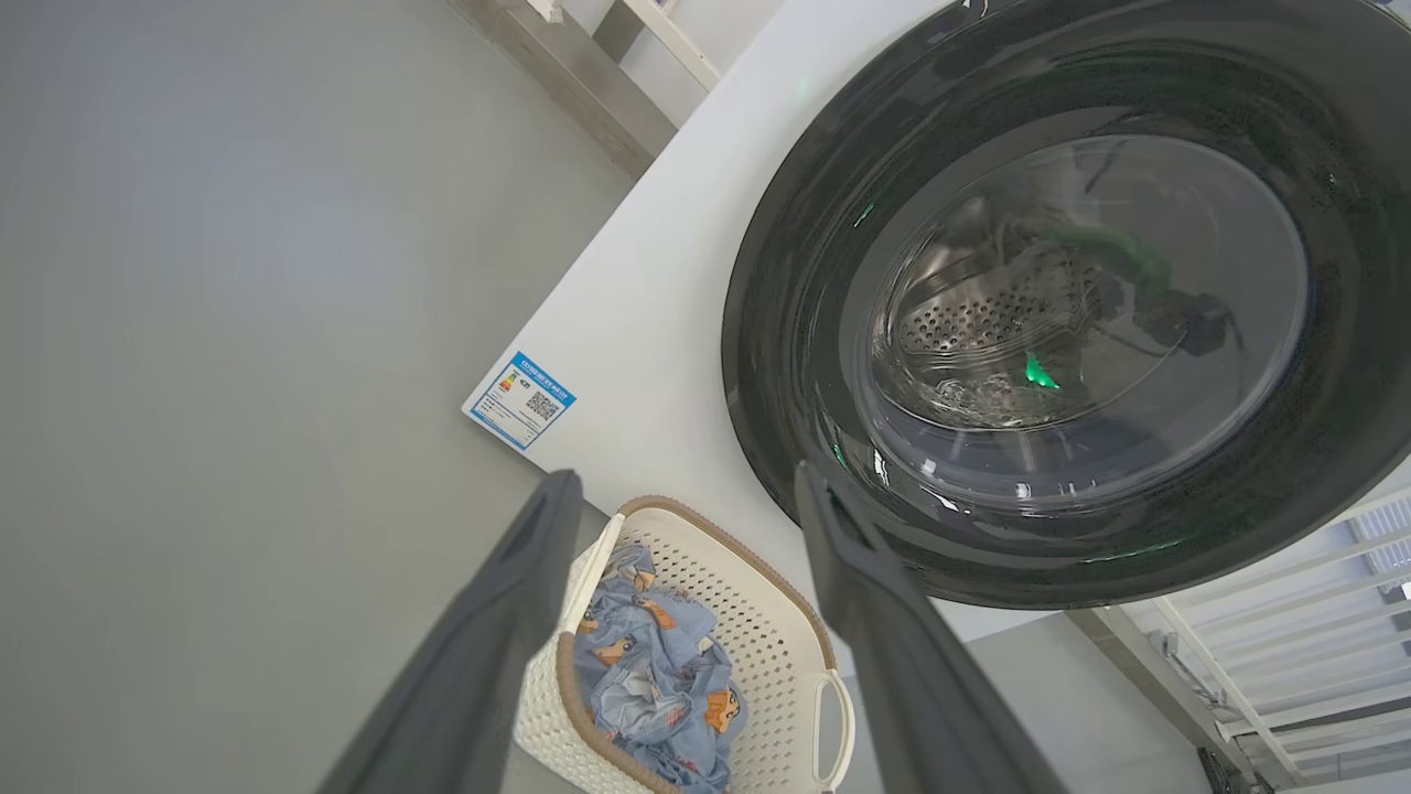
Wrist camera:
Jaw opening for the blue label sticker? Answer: 6.2 cm
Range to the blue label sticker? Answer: 49.5 cm
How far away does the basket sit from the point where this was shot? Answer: 55.2 cm
